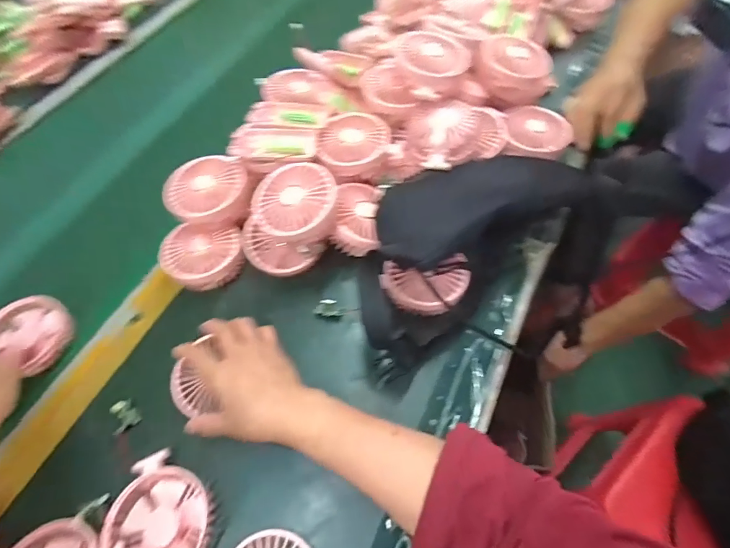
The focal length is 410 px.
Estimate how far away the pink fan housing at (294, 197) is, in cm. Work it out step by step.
Edge pixels: (251, 202), (337, 202)
Physical size ~ 9.3 cm
Apparent size = 337 - 251 = 86 px
Depth = focal length * physical size / apparent size = 410 * 9.3 / 86 = 44.3 cm
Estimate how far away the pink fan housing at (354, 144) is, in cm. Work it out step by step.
Edge pixels: (317, 142), (390, 142)
Physical size ~ 9.0 cm
Apparent size = 390 - 317 = 73 px
Depth = focal length * physical size / apparent size = 410 * 9.0 / 73 = 50.5 cm
